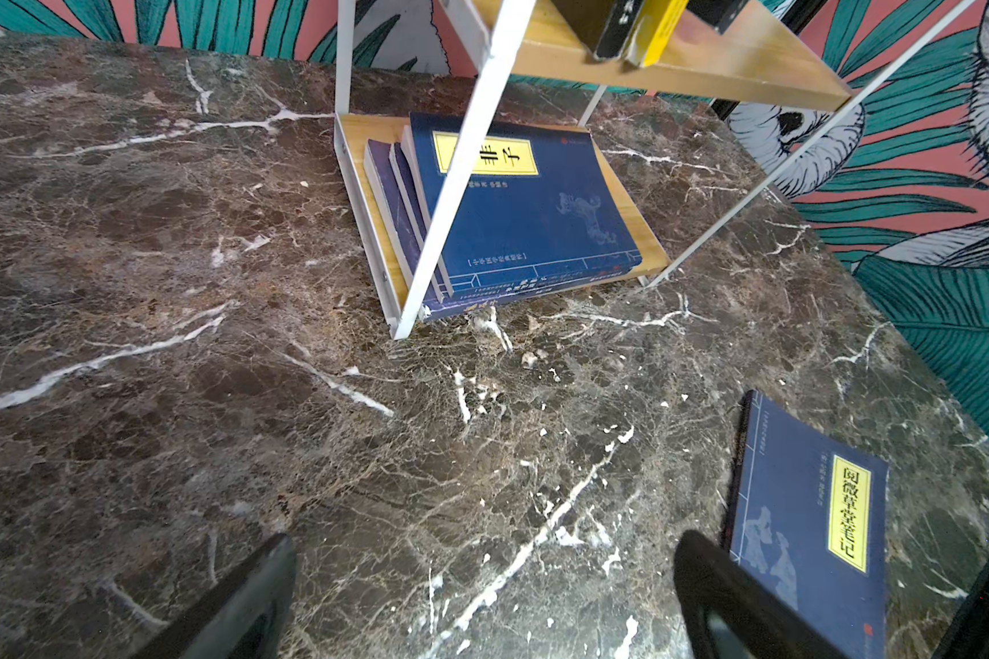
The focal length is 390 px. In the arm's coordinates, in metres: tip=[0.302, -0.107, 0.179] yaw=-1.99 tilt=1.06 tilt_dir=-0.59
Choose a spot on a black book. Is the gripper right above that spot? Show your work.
Black book: pixel (606, 30)
Going straight down, the gripper lands at: (393, 581)
Offset right in the picture ≈ 0.033 m
Offset up in the picture ≈ 0.158 m
Picture right, in the arm's axes = (cos(yaw), sin(yaw)) = (cos(-1.99), sin(-1.99)) = (-0.407, -0.913)
Picture up, in the arm's axes = (-sin(yaw), cos(yaw)) = (0.913, -0.407)
Move = offset right * picture right + offset up * picture up = 0.033 * (-0.407, -0.913) + 0.158 * (0.913, -0.407) = (0.131, -0.094) m
New position = tip + move = (0.302, -0.107) + (0.131, -0.094) = (0.433, -0.201) m
Distance to move = sqrt(0.131^2 + (-0.094)^2) = 0.161 m
Lined up (within 0.02 m)? 0.161 >= 0.02, so no
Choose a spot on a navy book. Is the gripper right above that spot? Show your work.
Navy book: pixel (804, 533)
Going straight down, the gripper lands at: (393, 581)
Offset right in the picture ≈ 0.341 m
Offset up in the picture ≈ 0.034 m
Picture right, in the arm's axes = (cos(yaw), sin(yaw)) = (cos(-1.99), sin(-1.99)) = (-0.407, -0.913)
Picture up, in the arm's axes = (-sin(yaw), cos(yaw)) = (0.913, -0.407)
Move = offset right * picture right + offset up * picture up = 0.341 * (-0.407, -0.913) + 0.034 * (0.913, -0.407) = (-0.108, -0.325) m
New position = tip + move = (0.302, -0.107) + (-0.108, -0.325) = (0.194, -0.432) m
Distance to move = sqrt((-0.108)^2 + (-0.325)^2) = 0.342 m
Lined up (within 0.02 m)? 0.342 >= 0.02, so no
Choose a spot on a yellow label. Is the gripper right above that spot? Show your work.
Yellow label: pixel (850, 490)
Going straight down, the gripper lands at: (393, 581)
Offset right in the picture ≈ 0.408 m
Offset up in the picture ≈ 0.068 m
Picture right, in the arm's axes = (cos(yaw), sin(yaw)) = (cos(-1.99), sin(-1.99)) = (-0.407, -0.913)
Picture up, in the arm's axes = (-sin(yaw), cos(yaw)) = (0.913, -0.407)
Move = offset right * picture right + offset up * picture up = 0.408 * (-0.407, -0.913) + 0.068 * (0.913, -0.407) = (-0.104, -0.400) m
New position = tip + move = (0.302, -0.107) + (-0.104, -0.400) = (0.198, -0.507) m
Distance to move = sqrt((-0.104)^2 + (-0.400)^2) = 0.413 m
Lined up (within 0.02 m)? 0.413 >= 0.02, so no
